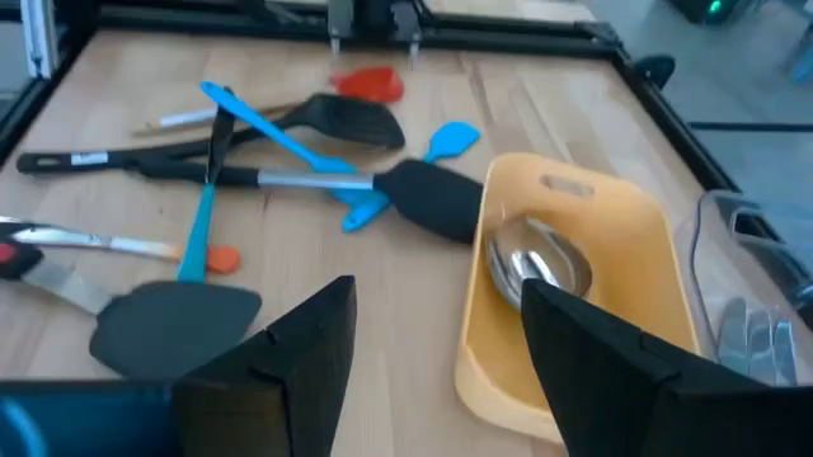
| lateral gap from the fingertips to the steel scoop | right: 10 cm |
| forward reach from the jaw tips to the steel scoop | 19 cm |
